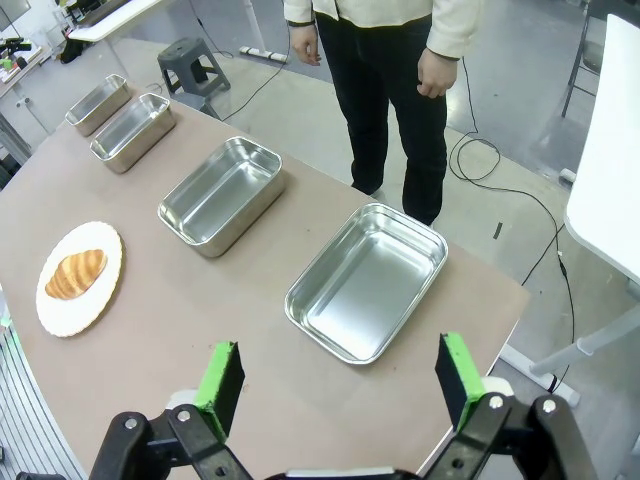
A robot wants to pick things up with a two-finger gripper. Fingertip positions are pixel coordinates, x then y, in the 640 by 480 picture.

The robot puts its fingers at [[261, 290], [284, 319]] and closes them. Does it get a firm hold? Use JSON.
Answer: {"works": false, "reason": "finger_hits_object"}

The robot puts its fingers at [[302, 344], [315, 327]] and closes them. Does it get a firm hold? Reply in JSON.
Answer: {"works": true}

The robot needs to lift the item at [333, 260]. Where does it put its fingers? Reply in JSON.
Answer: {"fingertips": [[312, 251], [343, 277]]}

